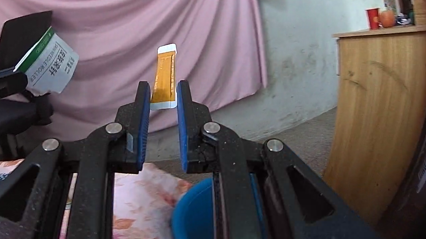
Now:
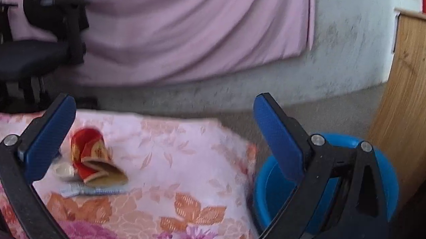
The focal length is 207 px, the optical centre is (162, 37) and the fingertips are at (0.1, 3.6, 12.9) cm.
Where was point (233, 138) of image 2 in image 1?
[162, 176]
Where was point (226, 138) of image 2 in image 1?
[152, 175]
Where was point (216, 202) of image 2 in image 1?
[128, 217]
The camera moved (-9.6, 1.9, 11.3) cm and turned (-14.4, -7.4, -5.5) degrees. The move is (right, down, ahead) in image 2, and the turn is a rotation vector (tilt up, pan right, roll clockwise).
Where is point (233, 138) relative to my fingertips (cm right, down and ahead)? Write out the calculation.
In image 1: (162, 176)
Lens distortion: too large to triangulate
Depth ≈ 31.3 cm
Right of the camera ≈ 12.4 cm
Down from the camera ≈ 17.6 cm
From the fingertips = (right, down, depth) − fingertips = (12.4, 17.6, 31.3) − (0.1, 3.6, 12.9) = (12.3, 14.0, 18.4) cm
Between the fingers? no
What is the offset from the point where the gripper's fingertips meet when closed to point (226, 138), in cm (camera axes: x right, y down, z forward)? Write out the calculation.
In image 1: (152, 175)
Lens distortion: too large to triangulate
Depth ≈ 29.7 cm
Right of the camera ≈ 10.4 cm
Down from the camera ≈ 16.5 cm
From the fingertips = (right, down, depth) − fingertips = (10.4, 16.5, 29.7) − (0.1, 3.6, 12.9) = (10.3, 12.9, 16.8) cm
Between the fingers? no
